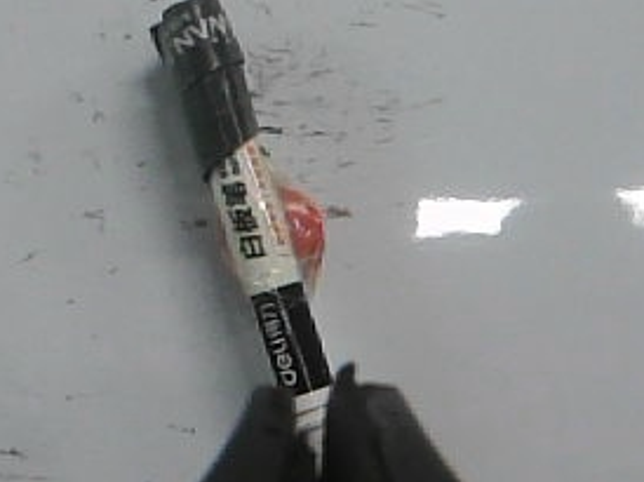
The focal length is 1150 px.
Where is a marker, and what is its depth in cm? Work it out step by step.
Pixel: (196, 41)
Edges: (223, 233), (283, 212)
Apparent size = √((283 - 223)² + (233 - 212)²) = 64 px
True size ≈ 1.7 cm
Distance from the camera = focal length × true size / apparent size = 1150 × 1.7 / 64 = 30.5 cm
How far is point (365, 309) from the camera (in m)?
0.33
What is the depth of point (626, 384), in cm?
32.3
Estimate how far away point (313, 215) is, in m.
0.32
